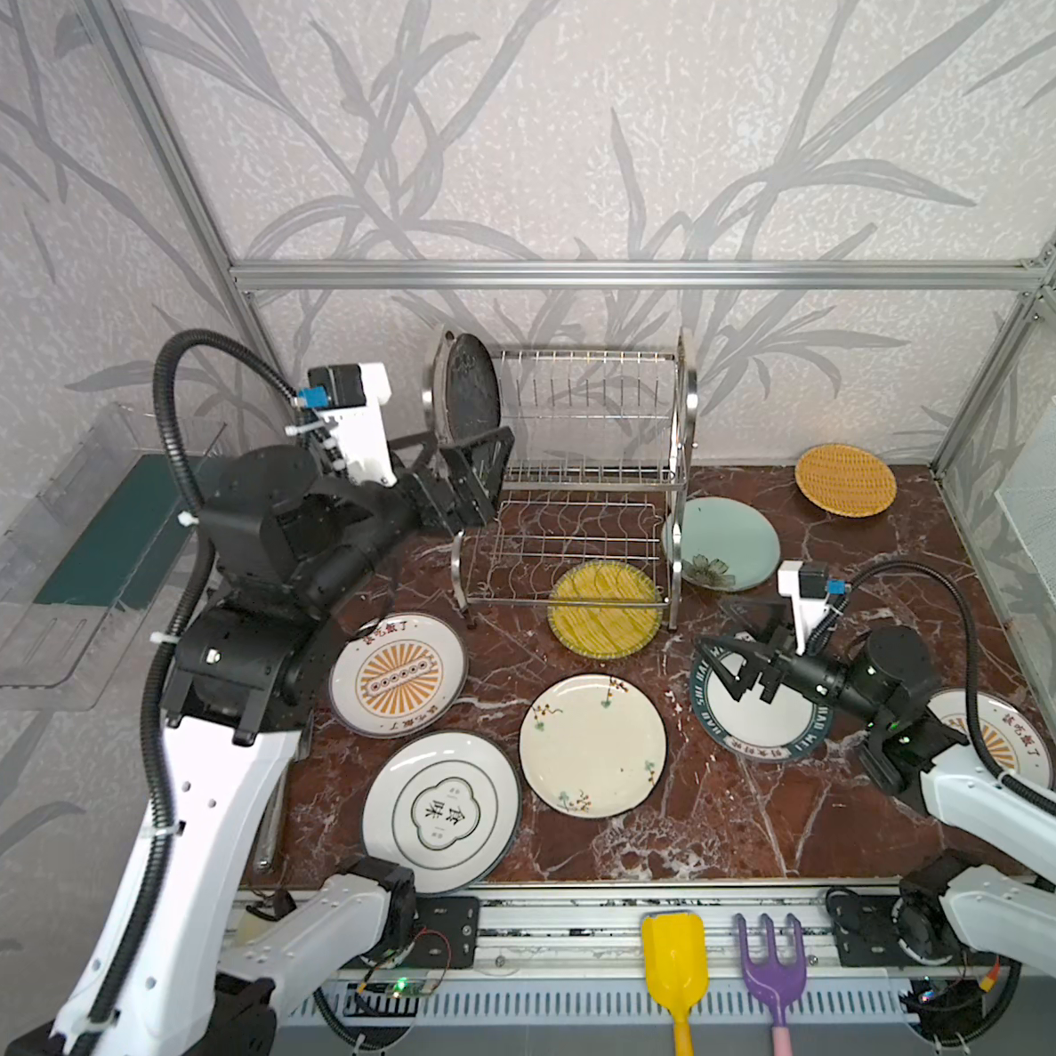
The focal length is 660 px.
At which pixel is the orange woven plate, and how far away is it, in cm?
(850, 483), 121.5 cm
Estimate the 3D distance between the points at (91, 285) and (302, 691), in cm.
63.0
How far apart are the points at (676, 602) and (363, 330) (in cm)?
66.0
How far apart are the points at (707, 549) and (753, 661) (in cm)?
47.0
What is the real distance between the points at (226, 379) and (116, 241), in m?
0.251
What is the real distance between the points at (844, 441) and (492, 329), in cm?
69.8
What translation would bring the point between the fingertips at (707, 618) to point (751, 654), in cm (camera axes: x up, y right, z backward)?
-2.3, 3.0, 8.7
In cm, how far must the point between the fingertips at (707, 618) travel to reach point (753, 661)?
9.8
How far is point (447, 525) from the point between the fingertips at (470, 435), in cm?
11.1
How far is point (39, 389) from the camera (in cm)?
67.0
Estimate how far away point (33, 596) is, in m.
0.660
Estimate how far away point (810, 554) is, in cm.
111.9
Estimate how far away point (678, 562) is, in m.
0.926
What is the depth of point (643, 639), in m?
0.988
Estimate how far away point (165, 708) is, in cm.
39.3
